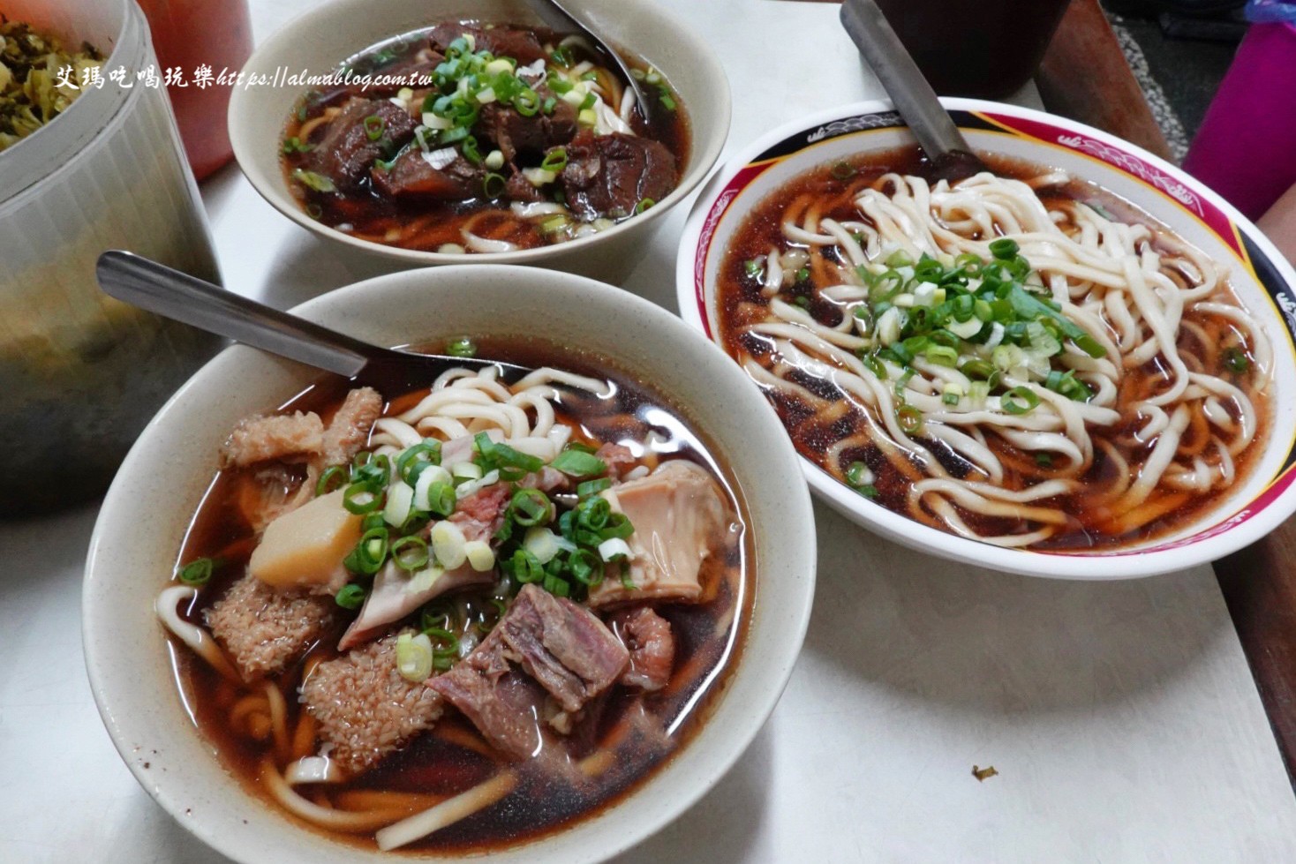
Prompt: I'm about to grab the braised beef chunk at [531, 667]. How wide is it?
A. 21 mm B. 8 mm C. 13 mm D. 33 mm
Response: D

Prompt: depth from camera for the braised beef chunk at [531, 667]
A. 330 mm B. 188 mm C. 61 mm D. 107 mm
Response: A

